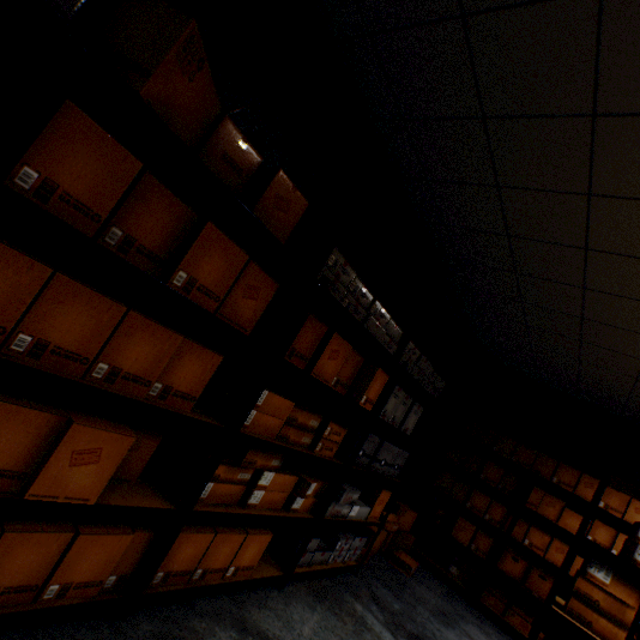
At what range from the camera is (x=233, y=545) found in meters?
2.13

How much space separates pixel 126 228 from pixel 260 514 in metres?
1.70

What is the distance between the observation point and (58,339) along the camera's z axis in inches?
48.8

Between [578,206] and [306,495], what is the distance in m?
2.42

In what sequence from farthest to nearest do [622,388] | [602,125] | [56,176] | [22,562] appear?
[622,388]
[602,125]
[22,562]
[56,176]

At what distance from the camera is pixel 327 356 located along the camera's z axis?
2244mm

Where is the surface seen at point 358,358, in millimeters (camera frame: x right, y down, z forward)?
(262, 265, 2542)

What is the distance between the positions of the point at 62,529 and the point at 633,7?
2.72 metres

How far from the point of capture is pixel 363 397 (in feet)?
8.34

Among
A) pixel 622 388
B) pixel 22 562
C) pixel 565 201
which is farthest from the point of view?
pixel 622 388

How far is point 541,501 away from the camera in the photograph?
4.61 meters

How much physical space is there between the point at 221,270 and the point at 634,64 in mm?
1737

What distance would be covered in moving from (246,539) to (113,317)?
1576 mm

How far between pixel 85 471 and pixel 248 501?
1.02 meters

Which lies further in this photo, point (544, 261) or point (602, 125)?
point (544, 261)

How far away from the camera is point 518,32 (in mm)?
1572

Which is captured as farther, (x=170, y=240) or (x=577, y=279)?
(x=577, y=279)

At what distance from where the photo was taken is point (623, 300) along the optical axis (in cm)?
266

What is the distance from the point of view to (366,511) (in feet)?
10.7

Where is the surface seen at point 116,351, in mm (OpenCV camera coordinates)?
(-720, 116, 1382)

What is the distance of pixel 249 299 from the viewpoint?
1738mm

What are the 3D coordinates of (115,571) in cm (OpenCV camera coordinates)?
(-88, 109, 164)

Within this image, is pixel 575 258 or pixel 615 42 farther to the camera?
pixel 575 258
